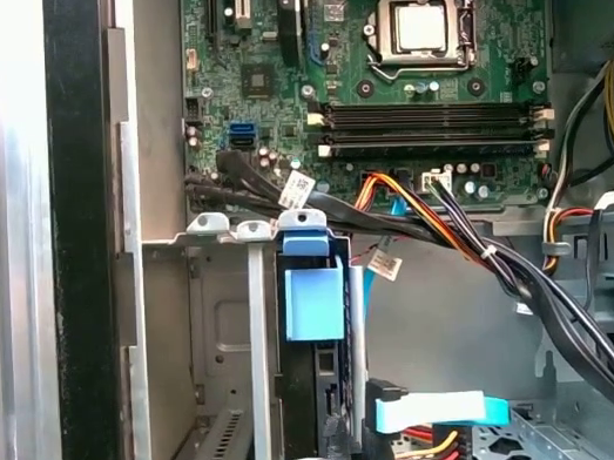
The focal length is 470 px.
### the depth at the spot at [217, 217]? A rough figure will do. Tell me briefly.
Approximately 17 centimetres.

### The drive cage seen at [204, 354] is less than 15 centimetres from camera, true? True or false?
false

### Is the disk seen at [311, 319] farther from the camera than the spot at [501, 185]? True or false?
false

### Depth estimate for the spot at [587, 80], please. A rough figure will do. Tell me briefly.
32 centimetres from the camera.

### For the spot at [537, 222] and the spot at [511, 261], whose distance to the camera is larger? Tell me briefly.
That would be the spot at [537, 222].

